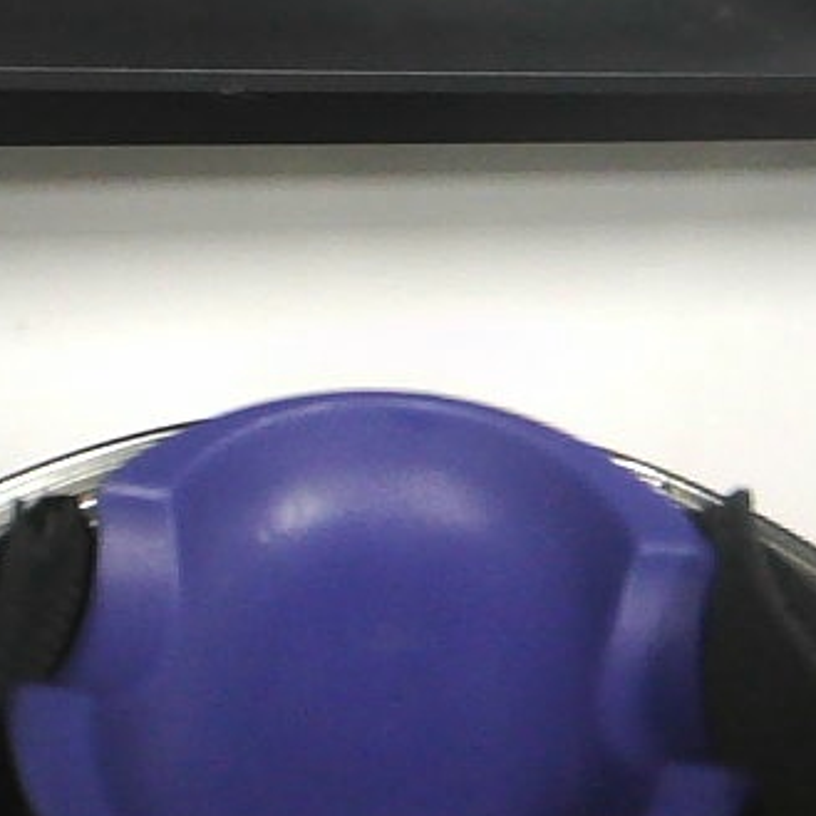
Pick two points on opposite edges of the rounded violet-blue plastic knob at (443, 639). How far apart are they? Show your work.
Actual size ≈ 5.3 cm
Edges: (75, 639), (700, 639)
Size in pixels = 700 - 75 = 625 px
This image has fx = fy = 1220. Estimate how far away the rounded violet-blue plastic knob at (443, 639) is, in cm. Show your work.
Distance = focal length · actual size / size in pixels = 1220 · 5.3 / 625 = 10.3 cm
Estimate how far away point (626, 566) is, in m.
0.107
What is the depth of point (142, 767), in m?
0.096
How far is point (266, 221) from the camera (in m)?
0.428
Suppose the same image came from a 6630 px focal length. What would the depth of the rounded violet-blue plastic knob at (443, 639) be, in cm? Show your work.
Distance = focal length · actual size / size in pixels = 6630 · 5.3 / 625 = 56.2 cm
